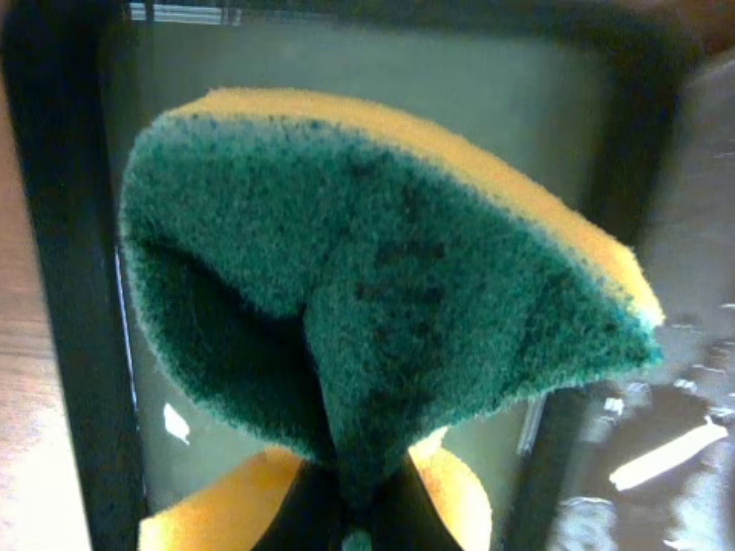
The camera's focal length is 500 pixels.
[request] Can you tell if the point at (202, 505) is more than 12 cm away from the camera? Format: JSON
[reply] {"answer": false}
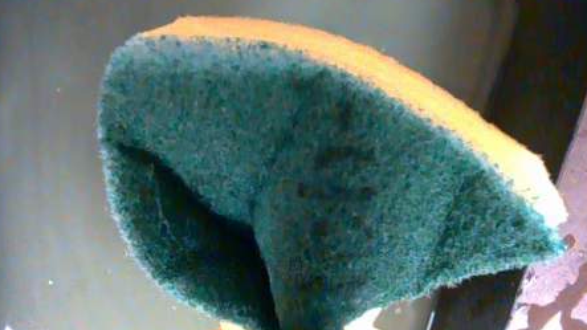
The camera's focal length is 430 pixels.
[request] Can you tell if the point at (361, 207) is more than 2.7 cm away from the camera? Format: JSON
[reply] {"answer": true}
